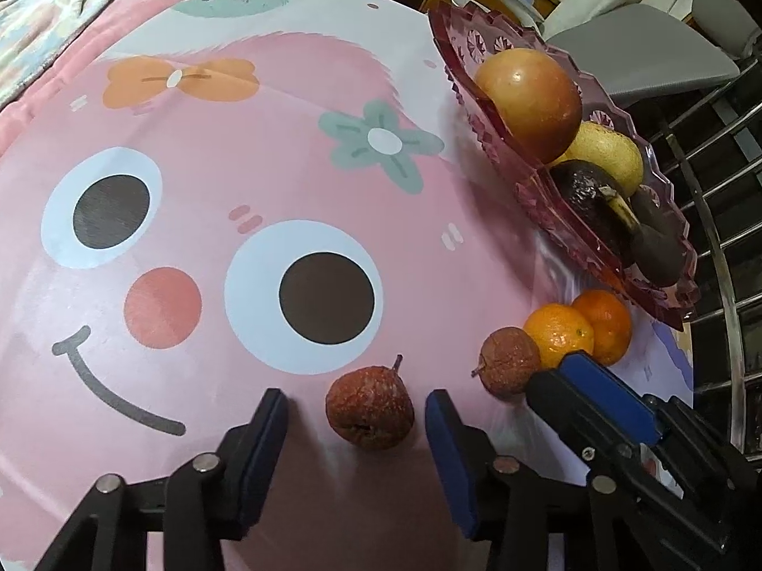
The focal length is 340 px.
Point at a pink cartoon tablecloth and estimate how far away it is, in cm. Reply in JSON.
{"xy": [197, 168], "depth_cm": 14.4}
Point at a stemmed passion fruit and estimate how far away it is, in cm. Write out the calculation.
Pixel: (369, 407)
Endpoints: (329, 424), (409, 396)
Span in pixels = sqrt((409 - 329)^2 + (424 - 396)^2) = 85 px
True span: about 3.0 cm
Distance = focal length * true span / span in pixels = 340 * 3.0 / 85 = 12.0 cm
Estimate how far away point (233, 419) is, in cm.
12.1
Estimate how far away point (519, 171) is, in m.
0.123
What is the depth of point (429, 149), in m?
0.191
